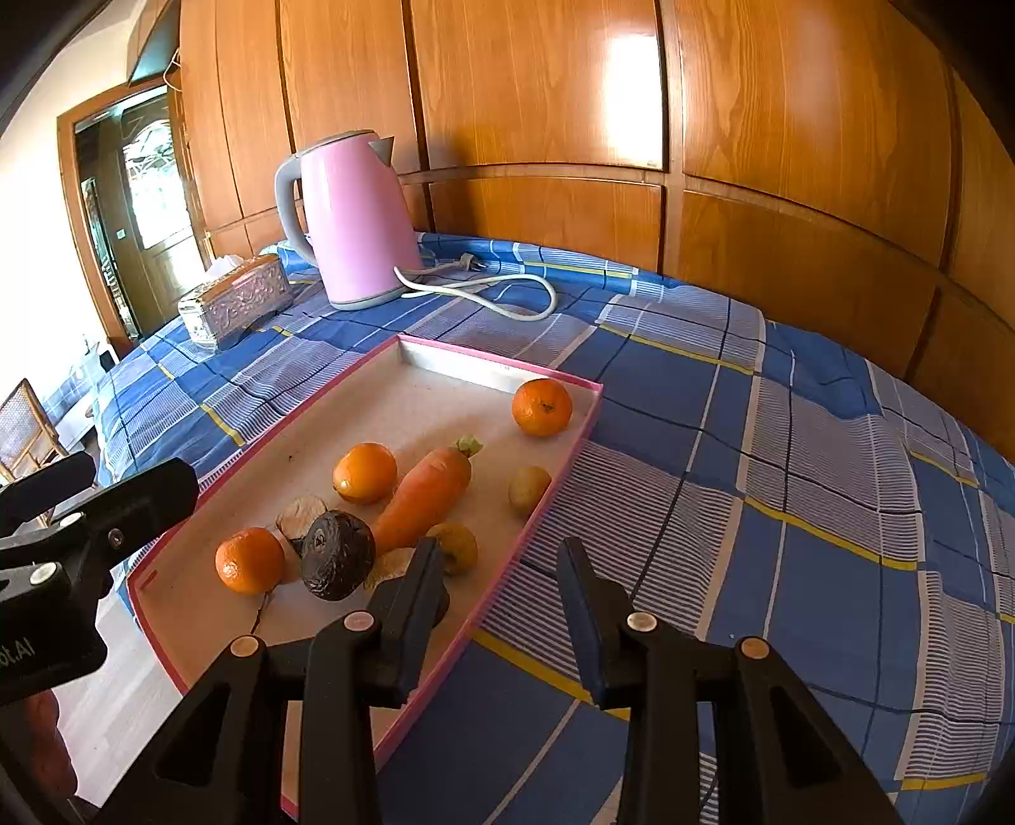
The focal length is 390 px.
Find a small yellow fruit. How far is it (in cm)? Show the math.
Position in the image: (530, 482)
Opposite edges: (514, 509), (539, 467)
Apparent size = sqrt((539 - 514)^2 + (509 - 467)^2) = 49 px
Real size: about 2.7 cm
Distance = focal length * real size / apparent size = 390 * 2.7 / 49 = 21.5 cm
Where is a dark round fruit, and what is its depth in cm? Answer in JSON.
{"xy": [336, 562], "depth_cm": 15.4}
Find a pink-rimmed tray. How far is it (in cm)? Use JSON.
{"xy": [410, 396], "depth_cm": 31.0}
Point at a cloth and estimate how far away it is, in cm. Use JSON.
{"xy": [759, 482], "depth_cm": 22.9}
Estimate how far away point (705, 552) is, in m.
0.195
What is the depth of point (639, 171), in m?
0.379
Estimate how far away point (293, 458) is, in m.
0.263
